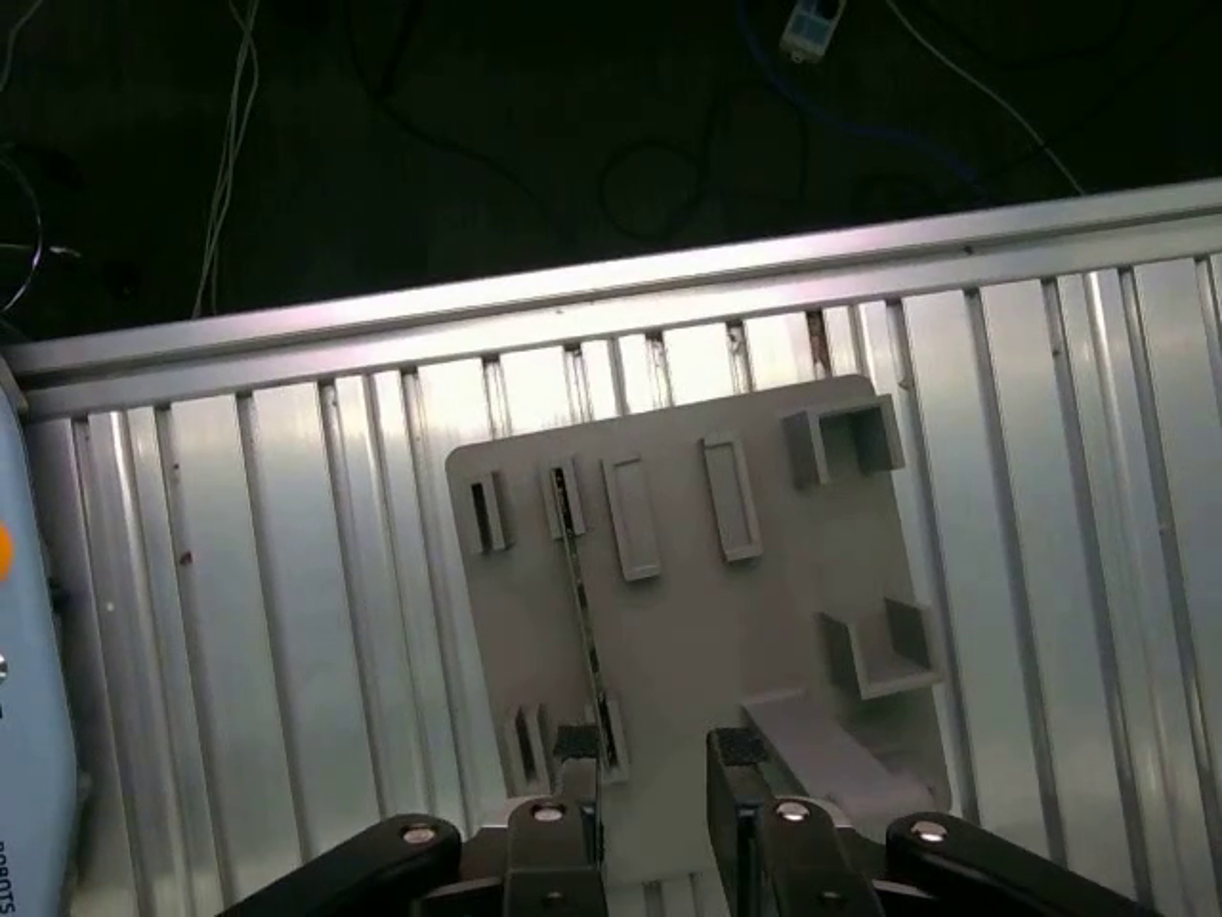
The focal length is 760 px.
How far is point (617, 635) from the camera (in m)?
0.355
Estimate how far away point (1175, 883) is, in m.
0.365
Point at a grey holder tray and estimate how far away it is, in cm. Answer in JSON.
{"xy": [764, 633], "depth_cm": 35.7}
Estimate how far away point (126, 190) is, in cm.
118.6
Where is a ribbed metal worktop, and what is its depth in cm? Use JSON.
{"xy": [289, 575], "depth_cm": 36.1}
